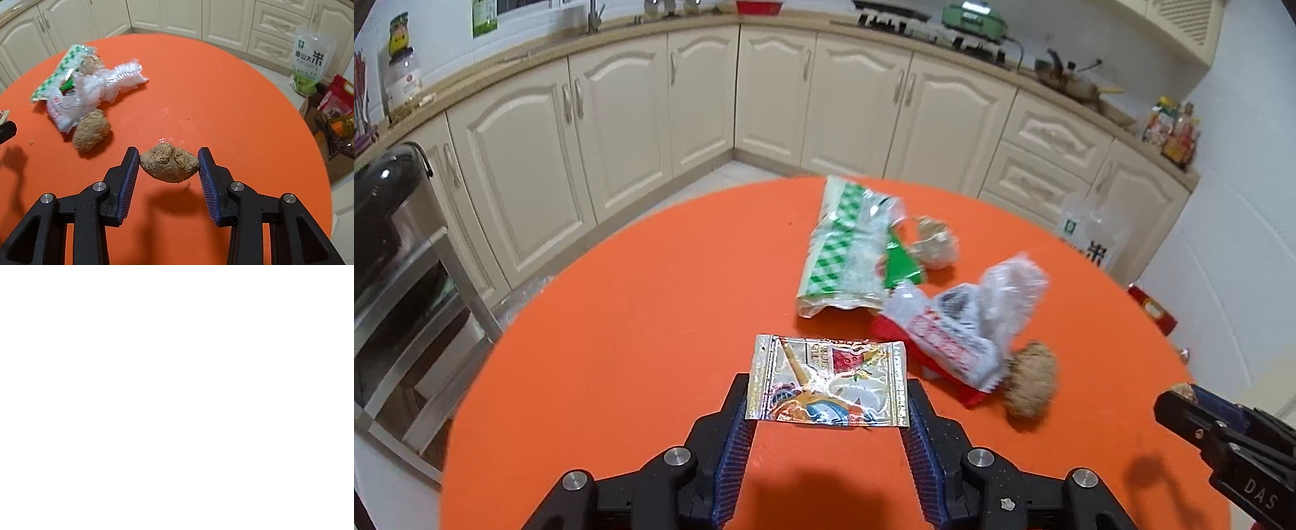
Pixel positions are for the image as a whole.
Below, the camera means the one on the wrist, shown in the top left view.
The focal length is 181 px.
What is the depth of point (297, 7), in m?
0.831
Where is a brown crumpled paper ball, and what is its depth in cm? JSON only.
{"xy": [168, 164], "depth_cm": 11.2}
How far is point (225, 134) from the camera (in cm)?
18.0
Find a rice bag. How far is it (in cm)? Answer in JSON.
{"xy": [310, 56], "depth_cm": 91.6}
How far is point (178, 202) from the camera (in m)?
0.140
